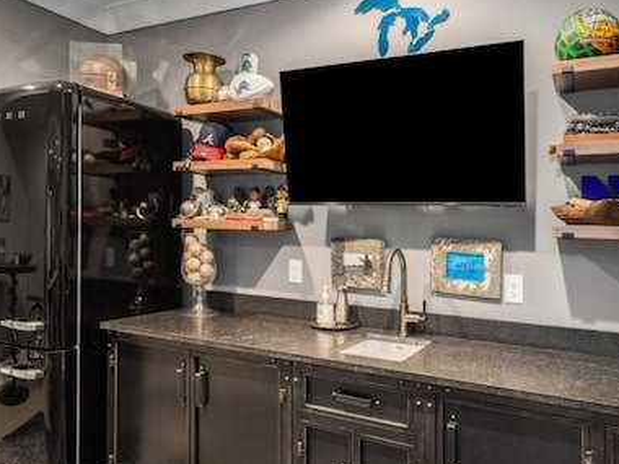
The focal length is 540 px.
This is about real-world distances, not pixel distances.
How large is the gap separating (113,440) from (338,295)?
1263 mm

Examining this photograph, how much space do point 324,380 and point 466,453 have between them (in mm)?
561

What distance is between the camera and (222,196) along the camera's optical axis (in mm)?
3022

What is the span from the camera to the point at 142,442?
2539mm

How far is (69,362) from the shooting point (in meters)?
2.51

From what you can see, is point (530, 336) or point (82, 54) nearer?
point (530, 336)

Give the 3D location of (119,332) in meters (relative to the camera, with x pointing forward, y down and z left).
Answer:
(2.59, 0.47, 0.87)

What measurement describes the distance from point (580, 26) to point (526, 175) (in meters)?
0.60

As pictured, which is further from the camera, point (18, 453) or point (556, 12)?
point (18, 453)

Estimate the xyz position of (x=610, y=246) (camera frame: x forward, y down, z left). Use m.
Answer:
(1.99, 0.06, -1.16)

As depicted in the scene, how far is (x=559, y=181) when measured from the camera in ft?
6.87

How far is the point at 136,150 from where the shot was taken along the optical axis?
282 cm

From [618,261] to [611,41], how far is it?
0.81m

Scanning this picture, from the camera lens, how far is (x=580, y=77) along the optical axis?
1.88 m

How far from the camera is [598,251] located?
2.01 metres

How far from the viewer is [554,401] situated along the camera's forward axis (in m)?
1.51

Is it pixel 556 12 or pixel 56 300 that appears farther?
pixel 56 300

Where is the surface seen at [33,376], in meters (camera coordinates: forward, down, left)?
(2.54, 0.65, 1.23)

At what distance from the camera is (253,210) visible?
276 centimetres

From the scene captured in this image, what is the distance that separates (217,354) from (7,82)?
6.48 feet

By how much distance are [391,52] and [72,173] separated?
1541 millimetres
